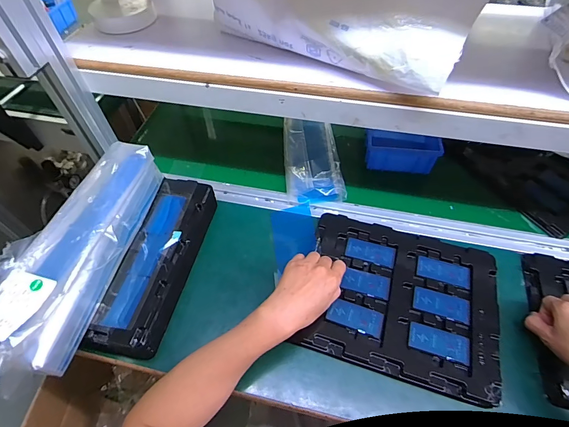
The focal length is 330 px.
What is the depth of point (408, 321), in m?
0.473
